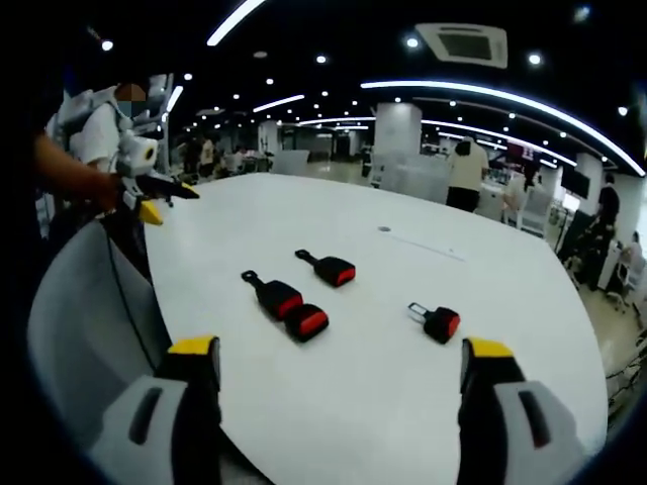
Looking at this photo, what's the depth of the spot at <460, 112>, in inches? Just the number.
165.6
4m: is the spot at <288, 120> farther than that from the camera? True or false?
true
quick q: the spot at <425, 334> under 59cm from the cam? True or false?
true
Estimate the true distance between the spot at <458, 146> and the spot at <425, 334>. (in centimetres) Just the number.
282.8
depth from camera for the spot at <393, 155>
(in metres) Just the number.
1.381
